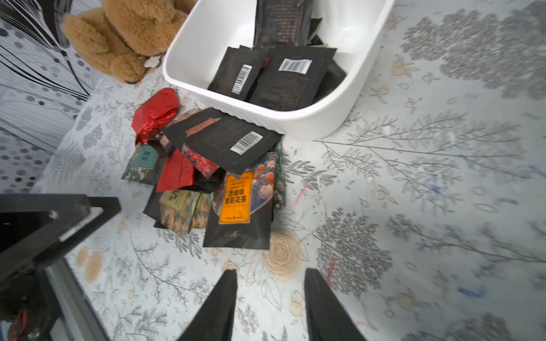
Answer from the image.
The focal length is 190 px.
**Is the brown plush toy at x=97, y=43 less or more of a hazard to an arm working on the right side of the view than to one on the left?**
less

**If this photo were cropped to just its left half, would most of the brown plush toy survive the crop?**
yes

